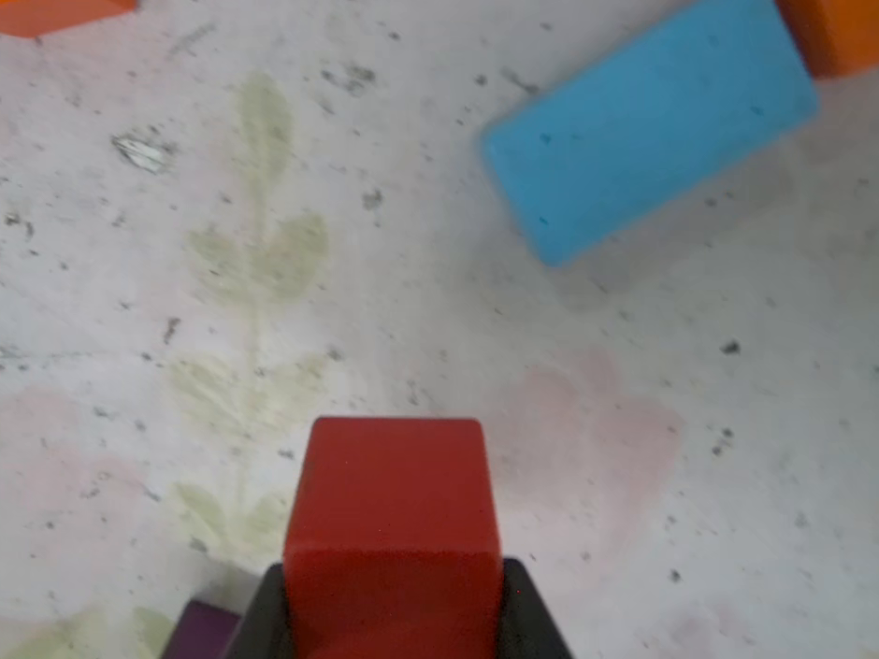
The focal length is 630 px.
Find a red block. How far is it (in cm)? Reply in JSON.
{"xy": [393, 553], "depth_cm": 8.3}
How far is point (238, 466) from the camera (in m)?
0.166
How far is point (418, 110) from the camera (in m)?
0.150
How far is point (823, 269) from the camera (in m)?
0.150
